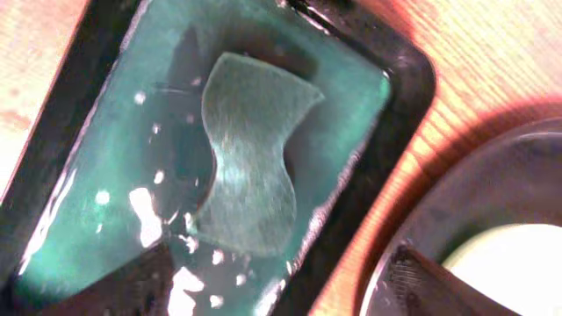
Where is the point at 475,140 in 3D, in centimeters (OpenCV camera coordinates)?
(16.7, -1.5, 24.5)

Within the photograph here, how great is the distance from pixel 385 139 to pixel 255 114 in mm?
95

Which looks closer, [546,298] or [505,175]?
[505,175]

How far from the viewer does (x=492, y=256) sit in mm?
273

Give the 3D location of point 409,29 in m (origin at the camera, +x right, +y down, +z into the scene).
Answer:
(0.094, -0.096, 0.209)

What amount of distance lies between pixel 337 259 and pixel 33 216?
0.193 m

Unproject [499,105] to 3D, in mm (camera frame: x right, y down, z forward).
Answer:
(186, -45, 242)

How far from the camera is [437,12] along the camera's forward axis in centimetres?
21.1

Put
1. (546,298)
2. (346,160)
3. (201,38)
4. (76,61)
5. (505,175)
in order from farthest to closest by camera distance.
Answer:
(546,298)
(505,175)
(346,160)
(201,38)
(76,61)

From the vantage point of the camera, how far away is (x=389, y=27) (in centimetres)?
16.8

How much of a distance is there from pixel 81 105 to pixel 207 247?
0.398 ft

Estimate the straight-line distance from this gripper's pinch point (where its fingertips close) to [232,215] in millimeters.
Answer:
92

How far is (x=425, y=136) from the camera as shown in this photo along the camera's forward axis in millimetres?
232

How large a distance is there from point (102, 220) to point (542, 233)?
0.391m

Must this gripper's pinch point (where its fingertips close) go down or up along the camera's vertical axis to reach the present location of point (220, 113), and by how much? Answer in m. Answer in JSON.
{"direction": "up", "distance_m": 0.060}

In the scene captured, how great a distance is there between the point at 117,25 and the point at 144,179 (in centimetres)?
9.3

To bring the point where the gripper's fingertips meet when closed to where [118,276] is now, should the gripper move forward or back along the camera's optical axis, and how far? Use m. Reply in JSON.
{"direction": "back", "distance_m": 0.026}

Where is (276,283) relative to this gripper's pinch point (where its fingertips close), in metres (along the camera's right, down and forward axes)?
(-0.004, 0.066, 0.131)

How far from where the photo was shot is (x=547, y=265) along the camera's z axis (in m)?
0.293

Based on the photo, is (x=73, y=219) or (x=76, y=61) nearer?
(x=76, y=61)

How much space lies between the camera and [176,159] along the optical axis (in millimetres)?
188

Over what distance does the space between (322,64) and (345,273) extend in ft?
0.563

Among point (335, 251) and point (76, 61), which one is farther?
point (335, 251)

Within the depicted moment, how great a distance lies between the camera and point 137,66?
0.560 feet

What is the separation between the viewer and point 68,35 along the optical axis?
16.2 centimetres

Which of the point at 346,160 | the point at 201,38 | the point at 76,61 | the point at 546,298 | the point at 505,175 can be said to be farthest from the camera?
the point at 546,298

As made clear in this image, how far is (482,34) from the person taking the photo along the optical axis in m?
0.224
